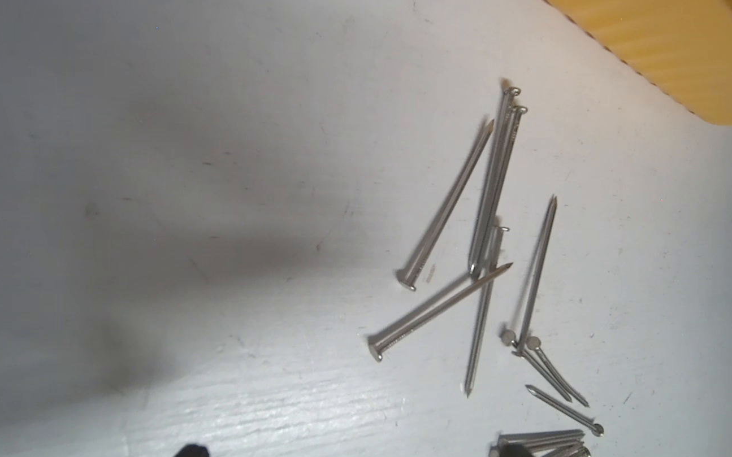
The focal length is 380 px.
point (529, 3) depth - 6.6 inches
closer one (point (489, 85), point (76, 139)) - point (76, 139)
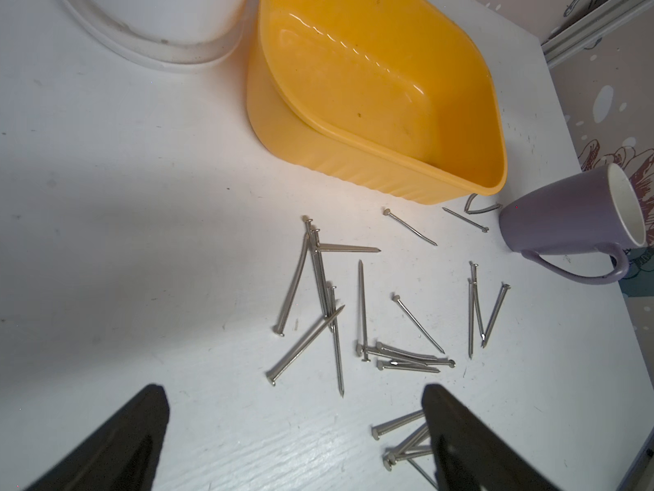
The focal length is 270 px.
point (520, 318) depth - 14.3 inches
closer one (point (101, 334), point (553, 223)) - point (101, 334)
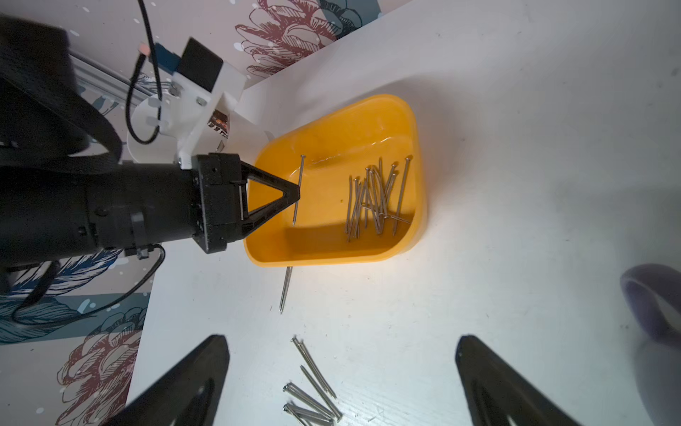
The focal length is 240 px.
point (555, 357) depth - 7.4 inches
closer one (point (273, 310), point (132, 273)) - point (273, 310)
